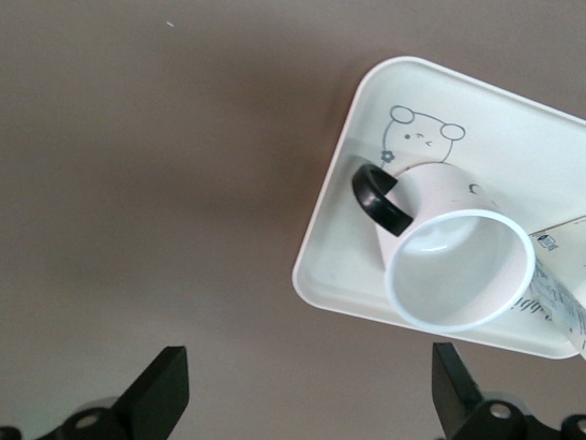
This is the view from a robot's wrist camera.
[request] Is the gripper's right side, from the camera's view, the side facing the cup near (x=454, y=257)? Format: JSON
[reply] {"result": "yes"}
[request] Splitting the photo into two halves along a vertical line through the gripper, is the cup near (x=454, y=257) found in the right or left part? Format: JSON
[reply] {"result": "right"}
